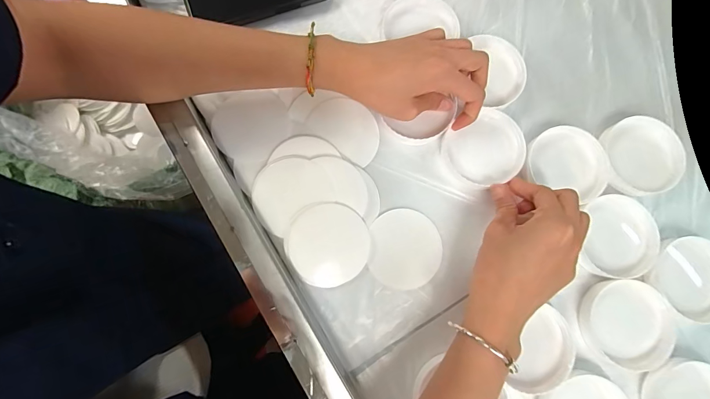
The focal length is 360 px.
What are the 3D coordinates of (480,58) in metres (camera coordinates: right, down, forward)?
(0.116, -0.130, 0.330)

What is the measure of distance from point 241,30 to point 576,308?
0.391 meters

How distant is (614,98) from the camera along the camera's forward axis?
37.6 centimetres

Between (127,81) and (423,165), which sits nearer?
(127,81)

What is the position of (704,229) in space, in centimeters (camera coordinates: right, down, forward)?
(34.4, 2.9, 35.2)

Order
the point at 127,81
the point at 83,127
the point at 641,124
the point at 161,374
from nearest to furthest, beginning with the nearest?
the point at 127,81 → the point at 161,374 → the point at 641,124 → the point at 83,127

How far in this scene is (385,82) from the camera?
0.301 m

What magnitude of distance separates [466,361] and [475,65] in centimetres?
25.3

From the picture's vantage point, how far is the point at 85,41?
24.7 cm

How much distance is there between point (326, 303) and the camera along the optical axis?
323 millimetres

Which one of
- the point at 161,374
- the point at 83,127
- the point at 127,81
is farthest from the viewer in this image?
the point at 83,127

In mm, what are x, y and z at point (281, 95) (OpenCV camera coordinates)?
(-71, -101, 349)

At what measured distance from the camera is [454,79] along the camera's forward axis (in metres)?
0.310

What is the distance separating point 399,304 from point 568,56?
0.316m

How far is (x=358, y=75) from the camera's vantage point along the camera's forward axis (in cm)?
29.9

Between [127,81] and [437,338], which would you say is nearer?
[127,81]

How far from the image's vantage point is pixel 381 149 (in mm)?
351

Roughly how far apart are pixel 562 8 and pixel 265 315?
0.435m

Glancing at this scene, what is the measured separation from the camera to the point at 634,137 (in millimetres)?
362

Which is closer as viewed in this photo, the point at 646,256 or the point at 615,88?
the point at 646,256

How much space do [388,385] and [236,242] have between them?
18.1cm

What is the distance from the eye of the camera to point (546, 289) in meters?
0.277

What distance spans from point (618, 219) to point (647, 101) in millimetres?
137
